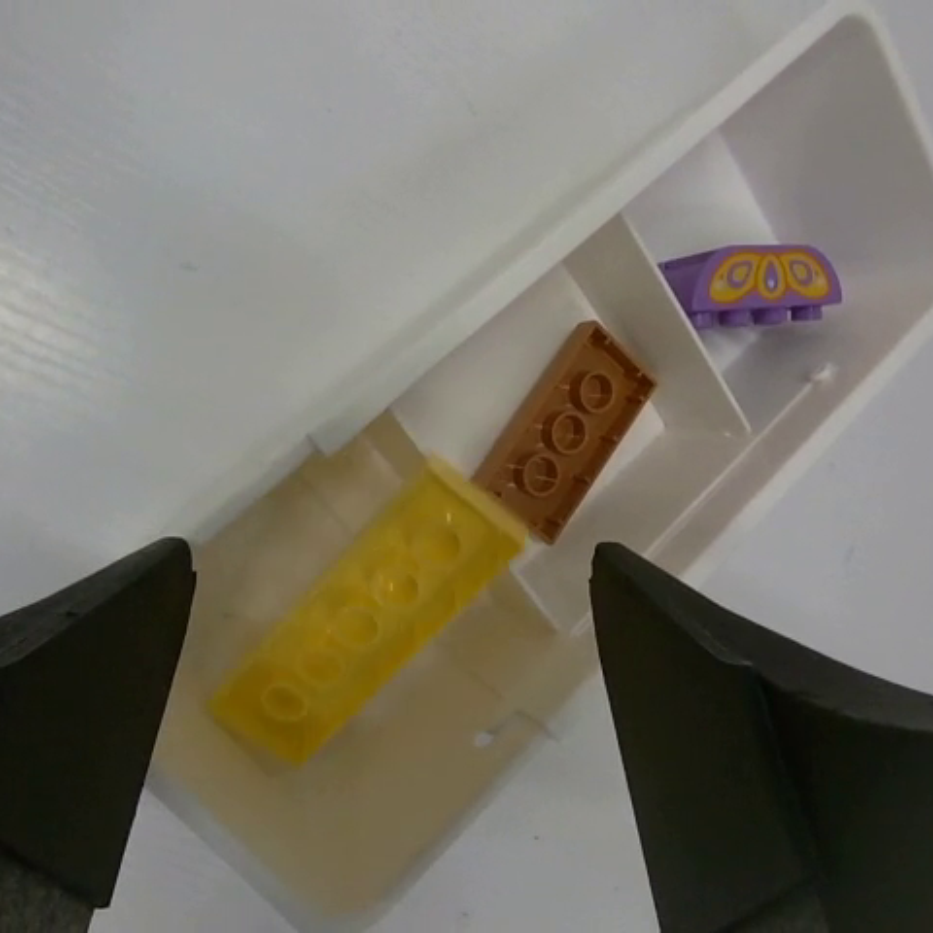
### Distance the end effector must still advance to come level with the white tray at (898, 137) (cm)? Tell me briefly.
Estimated 14.0 centimetres.

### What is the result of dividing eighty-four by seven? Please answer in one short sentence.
Eighty-four divided by seven is twelve.

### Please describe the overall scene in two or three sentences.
A white container divided into compartments rests on a pale surface, seen from above. It holds a yellow brick, a brown brick and a purple brick with a printed pattern. Two dark gripper fingers are visible at the lower edges of the view.

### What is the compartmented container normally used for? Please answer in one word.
Storage

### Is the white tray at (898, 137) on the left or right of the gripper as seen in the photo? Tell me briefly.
Hmm, right.

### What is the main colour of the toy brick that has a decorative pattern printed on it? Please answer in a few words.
Purple.

